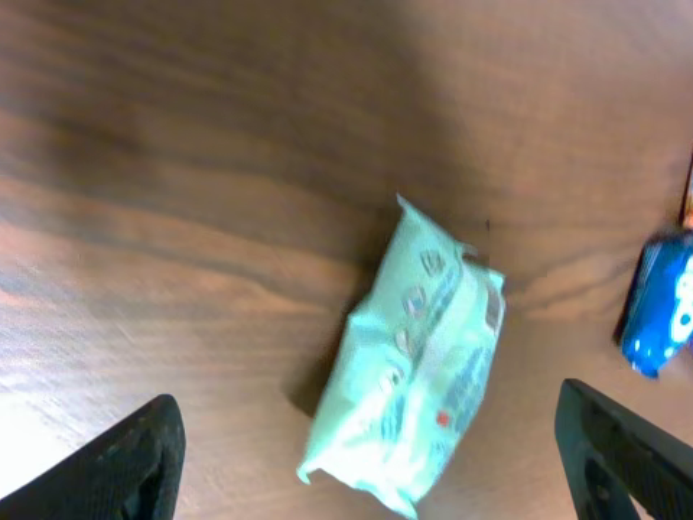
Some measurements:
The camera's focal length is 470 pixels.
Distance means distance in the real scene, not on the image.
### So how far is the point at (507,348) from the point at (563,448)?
About 7.8 inches apart.

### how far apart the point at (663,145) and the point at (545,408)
~9.0 inches

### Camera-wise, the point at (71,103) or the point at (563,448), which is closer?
That would be the point at (563,448).

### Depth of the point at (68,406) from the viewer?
The camera is 6.1 inches from the point at (68,406).

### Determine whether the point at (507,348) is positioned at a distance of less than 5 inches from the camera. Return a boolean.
false

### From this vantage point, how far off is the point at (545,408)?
About 12.2 inches.

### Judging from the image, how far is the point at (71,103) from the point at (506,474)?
I'd say 11.9 inches.

